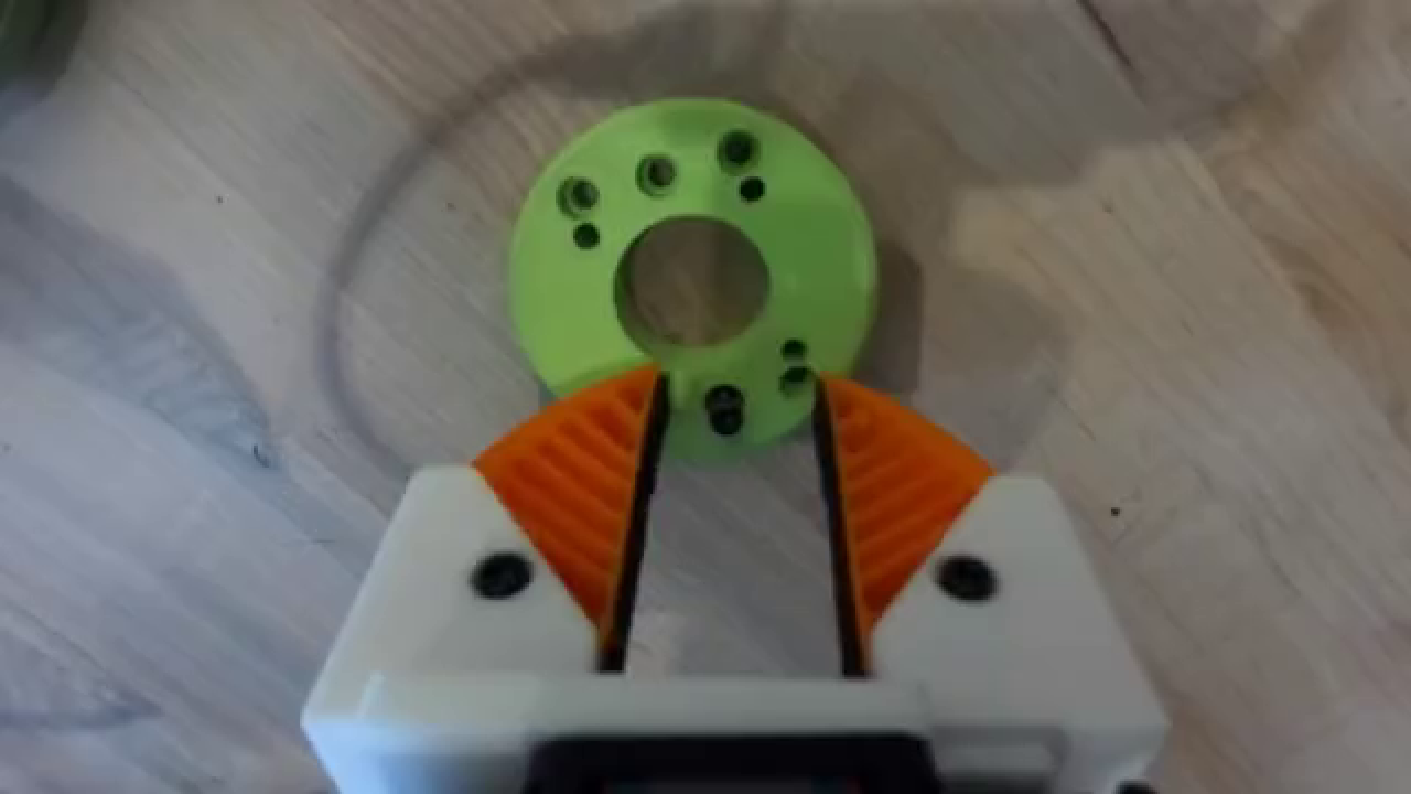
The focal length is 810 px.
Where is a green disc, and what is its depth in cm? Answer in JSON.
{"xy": [752, 177], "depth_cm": 18.9}
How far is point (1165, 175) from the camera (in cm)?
19.9
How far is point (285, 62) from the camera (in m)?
0.20
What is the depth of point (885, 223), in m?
0.20
